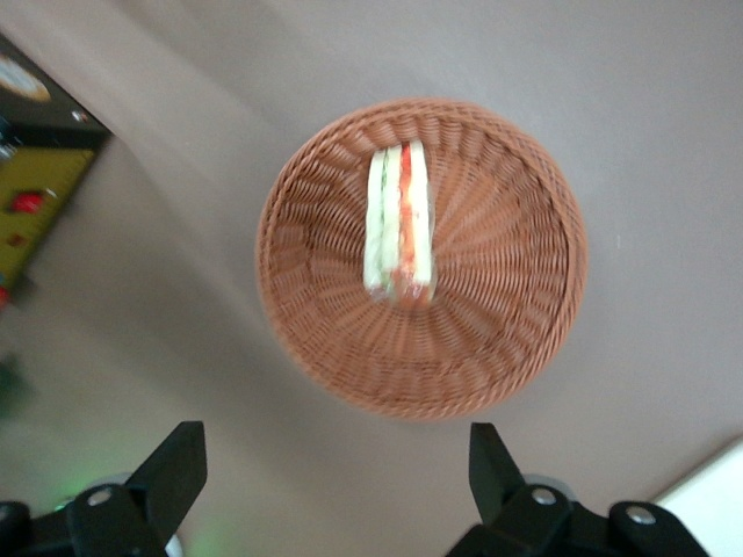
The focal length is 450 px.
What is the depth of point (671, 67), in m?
0.384
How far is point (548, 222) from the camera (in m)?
0.394
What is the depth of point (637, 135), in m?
0.400
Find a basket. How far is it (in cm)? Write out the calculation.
Location: (509, 237)
Endpoints: (274, 327), (569, 189)
Size in pixels = sqrt((569 - 274)^2 + (327 - 189)^2) = 326 px
True size ≈ 29.1 cm
Distance = focal length * true size / size in pixels = 450 * 29.1 / 326 = 40.2 cm
